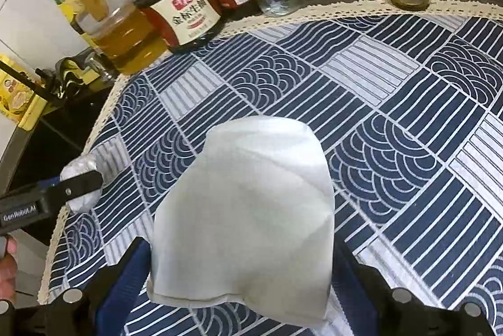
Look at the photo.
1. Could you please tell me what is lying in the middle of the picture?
It is a folded piece of white cloth or a napkin.
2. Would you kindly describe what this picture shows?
A folded white cloth lies on a navy and white patterned tablecloth with a lace-like edge, with some jars and bottles along the top and parts of a gripper in view.
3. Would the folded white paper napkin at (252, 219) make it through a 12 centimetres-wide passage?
yes
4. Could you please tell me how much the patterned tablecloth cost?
Sorry, I can't tell from a photo.
